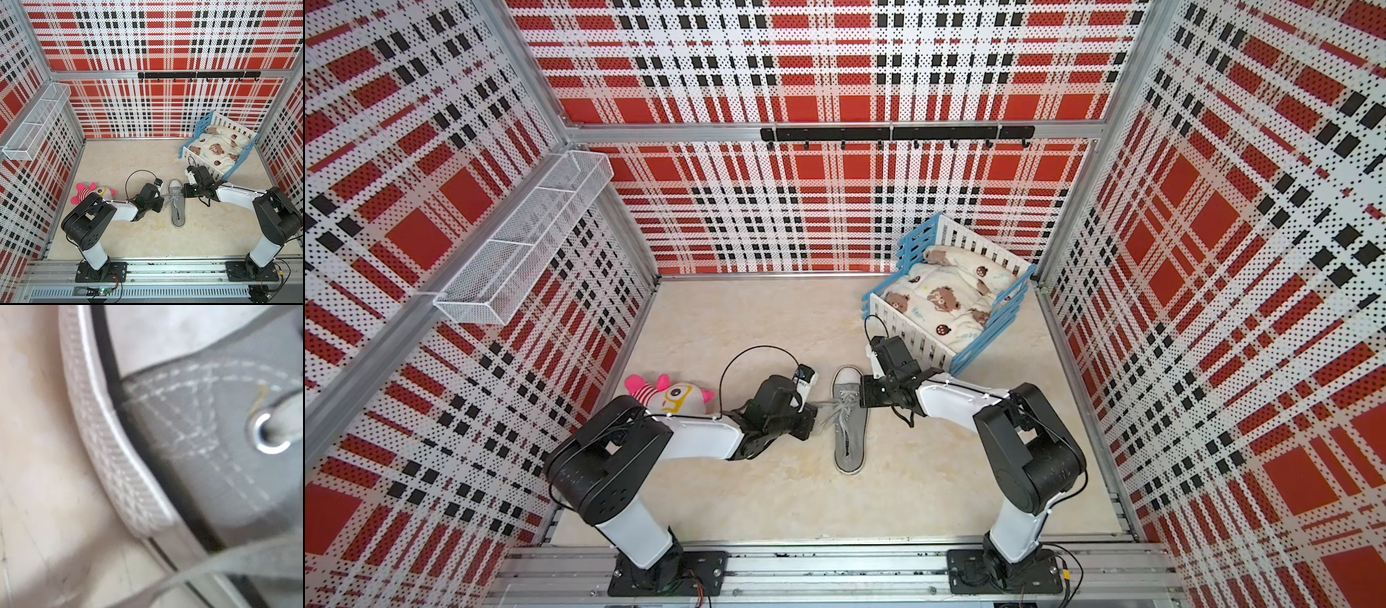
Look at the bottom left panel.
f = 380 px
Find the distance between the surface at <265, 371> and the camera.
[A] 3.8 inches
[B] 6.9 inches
A
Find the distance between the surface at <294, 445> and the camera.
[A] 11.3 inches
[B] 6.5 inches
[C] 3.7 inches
C
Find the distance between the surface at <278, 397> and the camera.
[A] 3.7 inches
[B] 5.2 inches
A
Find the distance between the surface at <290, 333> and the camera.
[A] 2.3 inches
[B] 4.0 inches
B
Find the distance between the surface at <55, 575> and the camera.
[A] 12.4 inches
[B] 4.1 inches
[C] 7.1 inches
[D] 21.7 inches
B
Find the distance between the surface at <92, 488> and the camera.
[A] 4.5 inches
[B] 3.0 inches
A
